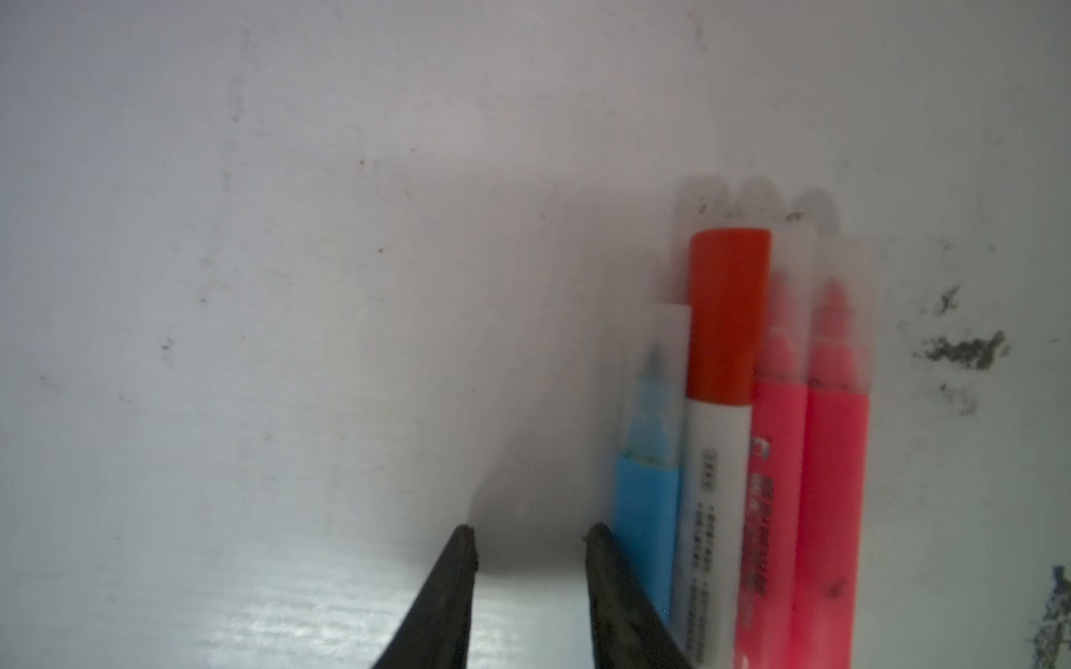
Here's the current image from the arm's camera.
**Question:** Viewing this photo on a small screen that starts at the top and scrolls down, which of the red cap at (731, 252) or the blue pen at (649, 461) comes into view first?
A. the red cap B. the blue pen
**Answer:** A. the red cap

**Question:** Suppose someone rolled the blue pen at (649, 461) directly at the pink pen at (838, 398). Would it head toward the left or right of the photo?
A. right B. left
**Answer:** A. right

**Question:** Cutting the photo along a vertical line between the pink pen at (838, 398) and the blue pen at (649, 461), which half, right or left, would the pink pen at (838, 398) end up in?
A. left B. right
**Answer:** B. right

